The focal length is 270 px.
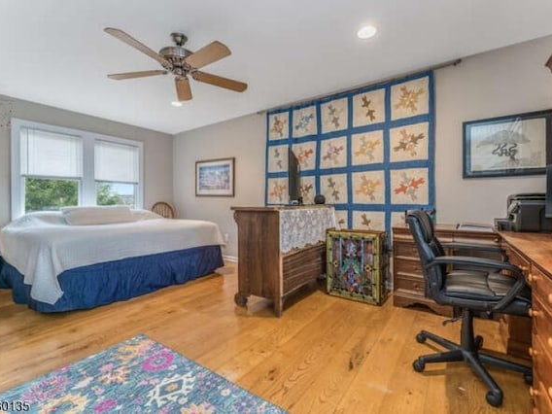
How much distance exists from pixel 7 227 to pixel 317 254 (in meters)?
3.71

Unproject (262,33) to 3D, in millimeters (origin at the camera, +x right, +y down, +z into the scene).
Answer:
(-103, -1437, 2222)

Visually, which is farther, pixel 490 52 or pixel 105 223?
pixel 105 223

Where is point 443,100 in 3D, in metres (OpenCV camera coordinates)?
(1.73, -1.10, 2.67)

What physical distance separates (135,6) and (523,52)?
321 centimetres

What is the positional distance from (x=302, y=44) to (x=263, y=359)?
8.35 ft

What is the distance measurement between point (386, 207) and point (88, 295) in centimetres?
323

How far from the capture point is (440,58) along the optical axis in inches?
101

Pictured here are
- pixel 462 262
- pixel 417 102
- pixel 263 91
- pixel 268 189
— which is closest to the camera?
pixel 462 262

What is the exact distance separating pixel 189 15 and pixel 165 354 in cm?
246

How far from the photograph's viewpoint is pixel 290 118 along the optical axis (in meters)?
3.80

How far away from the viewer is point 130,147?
495 centimetres

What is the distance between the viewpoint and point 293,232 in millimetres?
2600

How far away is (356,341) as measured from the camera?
1.98m

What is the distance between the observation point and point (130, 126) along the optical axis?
16.2 feet

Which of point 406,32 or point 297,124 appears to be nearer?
point 406,32

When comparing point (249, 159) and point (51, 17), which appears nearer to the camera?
point (51, 17)

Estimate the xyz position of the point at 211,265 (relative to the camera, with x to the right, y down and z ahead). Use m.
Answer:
(-0.91, 0.83, 3.85)

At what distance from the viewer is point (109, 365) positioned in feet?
5.80

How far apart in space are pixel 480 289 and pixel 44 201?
17.3 ft

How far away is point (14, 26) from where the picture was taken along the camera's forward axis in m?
2.22

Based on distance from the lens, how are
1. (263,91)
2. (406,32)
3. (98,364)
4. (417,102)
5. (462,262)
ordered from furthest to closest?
(263,91)
(417,102)
(406,32)
(98,364)
(462,262)

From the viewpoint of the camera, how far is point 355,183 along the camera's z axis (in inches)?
128
